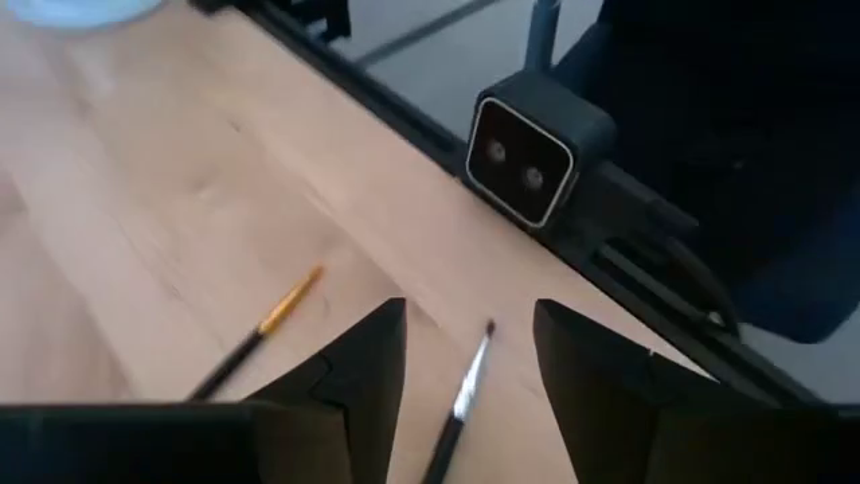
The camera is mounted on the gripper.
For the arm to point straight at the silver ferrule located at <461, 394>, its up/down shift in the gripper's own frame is 46 millimeters down.
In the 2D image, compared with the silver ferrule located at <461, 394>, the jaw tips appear higher.
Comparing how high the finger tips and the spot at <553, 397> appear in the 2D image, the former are higher.
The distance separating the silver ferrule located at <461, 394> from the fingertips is 54 millimeters.
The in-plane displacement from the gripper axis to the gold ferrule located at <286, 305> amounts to 67 millimeters left and 23 millimeters down.
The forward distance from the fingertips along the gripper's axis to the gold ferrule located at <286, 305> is 52 millimeters.
